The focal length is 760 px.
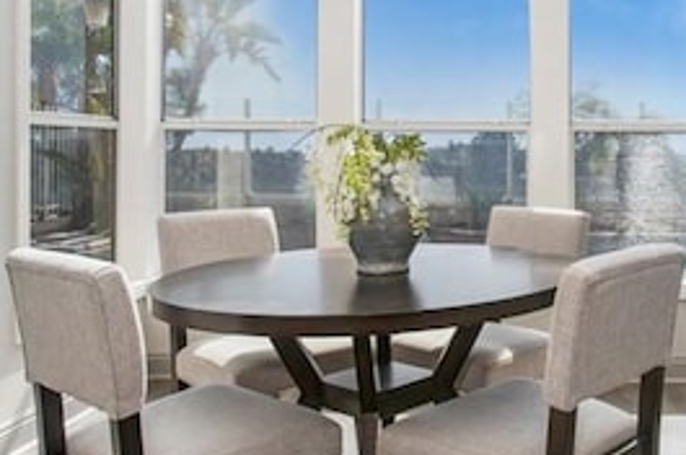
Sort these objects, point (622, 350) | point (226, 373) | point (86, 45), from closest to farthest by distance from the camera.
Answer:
point (622, 350) < point (226, 373) < point (86, 45)

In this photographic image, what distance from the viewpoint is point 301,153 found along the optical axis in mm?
3956

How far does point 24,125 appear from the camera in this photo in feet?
10.3

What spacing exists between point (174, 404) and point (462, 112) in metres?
2.12

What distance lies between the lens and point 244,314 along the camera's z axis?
180 cm

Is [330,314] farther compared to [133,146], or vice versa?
[133,146]

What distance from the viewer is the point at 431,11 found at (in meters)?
3.72

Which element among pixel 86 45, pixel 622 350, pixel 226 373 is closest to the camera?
pixel 622 350

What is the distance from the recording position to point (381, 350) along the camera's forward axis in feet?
7.81

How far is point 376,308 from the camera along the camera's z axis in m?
1.79

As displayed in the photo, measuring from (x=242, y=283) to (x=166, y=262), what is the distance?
0.84 meters

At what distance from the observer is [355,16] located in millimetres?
3735

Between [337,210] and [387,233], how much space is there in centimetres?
17

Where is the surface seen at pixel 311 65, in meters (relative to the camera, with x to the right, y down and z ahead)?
(-0.13, -0.82, 3.88)

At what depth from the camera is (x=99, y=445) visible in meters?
1.91

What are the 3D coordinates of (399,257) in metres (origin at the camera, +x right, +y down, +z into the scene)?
(0.17, 0.08, 2.19)

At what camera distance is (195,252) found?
294 centimetres

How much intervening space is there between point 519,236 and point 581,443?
1171 millimetres

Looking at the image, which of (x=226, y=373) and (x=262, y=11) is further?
(x=262, y=11)

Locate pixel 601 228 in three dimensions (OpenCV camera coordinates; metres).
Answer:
(1.30, 0.01, 3.66)

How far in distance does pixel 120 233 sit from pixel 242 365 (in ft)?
5.52

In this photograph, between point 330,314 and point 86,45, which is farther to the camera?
point 86,45

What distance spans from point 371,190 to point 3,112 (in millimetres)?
1591
